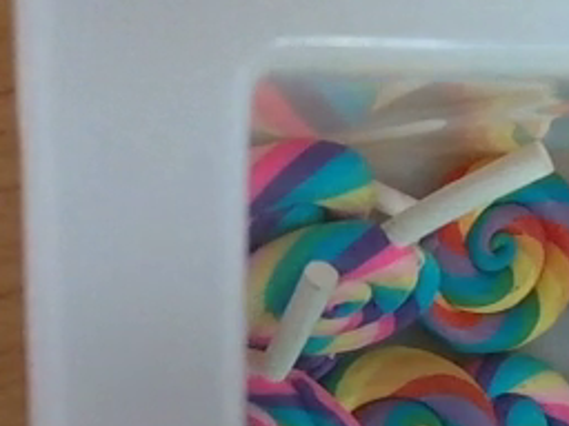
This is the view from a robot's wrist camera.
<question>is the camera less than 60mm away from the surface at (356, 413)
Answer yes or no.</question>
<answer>no</answer>
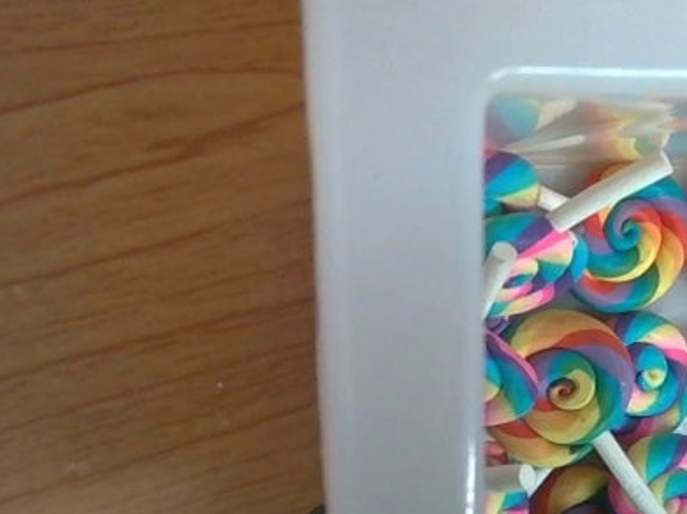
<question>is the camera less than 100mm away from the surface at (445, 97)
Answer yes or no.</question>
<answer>yes</answer>
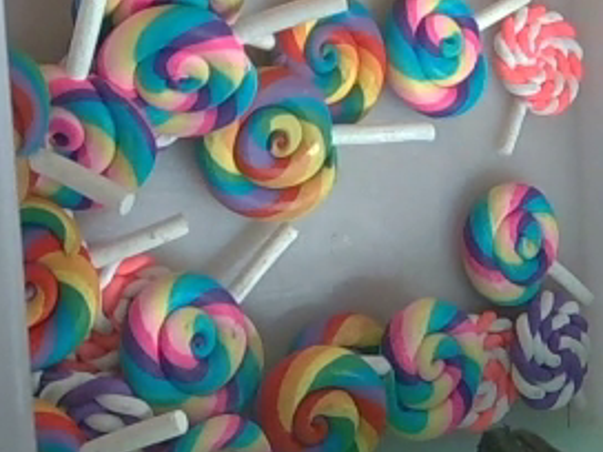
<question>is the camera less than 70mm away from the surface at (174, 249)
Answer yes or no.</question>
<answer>no</answer>
